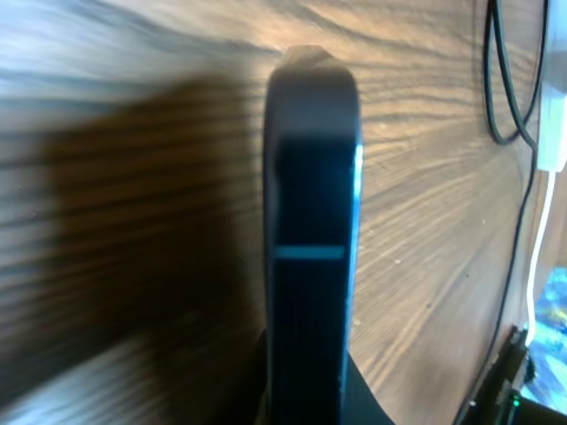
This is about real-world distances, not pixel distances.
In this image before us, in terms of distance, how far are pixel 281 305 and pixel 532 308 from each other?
628 mm

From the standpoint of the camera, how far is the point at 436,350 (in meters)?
0.281

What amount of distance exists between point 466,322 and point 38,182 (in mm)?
345

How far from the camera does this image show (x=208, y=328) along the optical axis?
4.55 inches

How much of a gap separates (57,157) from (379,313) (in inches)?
6.51

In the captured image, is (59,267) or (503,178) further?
(503,178)

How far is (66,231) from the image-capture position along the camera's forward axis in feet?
0.273

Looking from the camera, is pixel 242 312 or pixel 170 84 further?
pixel 242 312

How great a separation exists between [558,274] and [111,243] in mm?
1019

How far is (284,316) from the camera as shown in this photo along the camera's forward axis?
0.176 ft

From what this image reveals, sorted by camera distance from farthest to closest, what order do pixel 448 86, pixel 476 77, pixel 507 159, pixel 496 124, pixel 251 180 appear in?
pixel 507 159
pixel 496 124
pixel 476 77
pixel 448 86
pixel 251 180

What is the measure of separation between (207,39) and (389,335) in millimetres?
179

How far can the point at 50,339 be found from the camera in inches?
3.34

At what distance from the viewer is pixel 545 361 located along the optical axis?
92.0 centimetres

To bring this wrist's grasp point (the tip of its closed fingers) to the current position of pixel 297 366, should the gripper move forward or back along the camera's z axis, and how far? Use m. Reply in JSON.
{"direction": "back", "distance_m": 0.039}

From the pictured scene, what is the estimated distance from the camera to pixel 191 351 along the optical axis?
113 millimetres

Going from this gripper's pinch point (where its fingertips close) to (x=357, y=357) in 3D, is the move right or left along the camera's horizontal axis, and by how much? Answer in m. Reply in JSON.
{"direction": "right", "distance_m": 0.032}

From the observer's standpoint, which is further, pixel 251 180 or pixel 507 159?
pixel 507 159

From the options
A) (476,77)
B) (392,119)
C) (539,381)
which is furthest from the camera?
(539,381)

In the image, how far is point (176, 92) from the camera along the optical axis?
9.5 cm

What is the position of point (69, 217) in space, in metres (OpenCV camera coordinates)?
(-0.045, 0.001, 0.083)

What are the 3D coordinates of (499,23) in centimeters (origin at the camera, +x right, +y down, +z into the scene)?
(13.6, -12.0, 23.3)

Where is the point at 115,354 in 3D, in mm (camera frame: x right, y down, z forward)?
(-41, 35, 96)

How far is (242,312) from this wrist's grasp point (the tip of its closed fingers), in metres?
0.035

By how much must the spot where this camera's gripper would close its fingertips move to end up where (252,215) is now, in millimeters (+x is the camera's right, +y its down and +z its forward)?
(-15, -33, 25)

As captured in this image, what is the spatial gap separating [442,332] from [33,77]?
0.967ft

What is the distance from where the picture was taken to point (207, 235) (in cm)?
10.9
